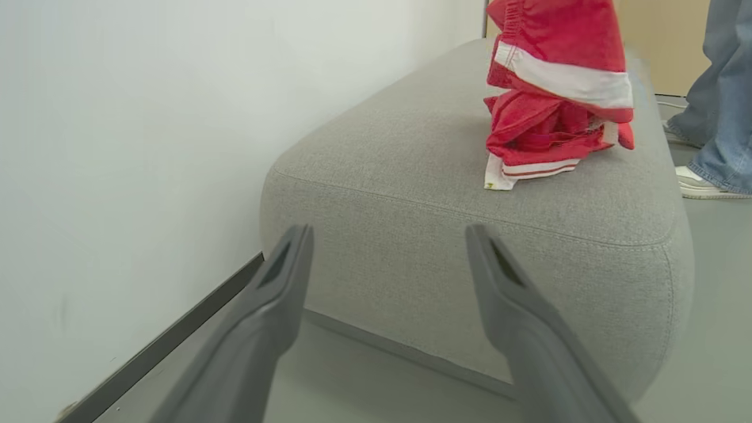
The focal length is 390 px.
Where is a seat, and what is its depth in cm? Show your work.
Pixel: (398, 151)
Edges: (263, 190), (690, 235)
Size in the image = √((690 − 263)² + (235 − 190)²) = 429 px
True size ≈ 56.7 cm
Distance from the camera = focal length × true size ÷ size in the image = 390 × 56.7 ÷ 429 = 51.5 cm
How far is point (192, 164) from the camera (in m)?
0.70
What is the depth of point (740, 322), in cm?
72.2
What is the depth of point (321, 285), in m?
0.60
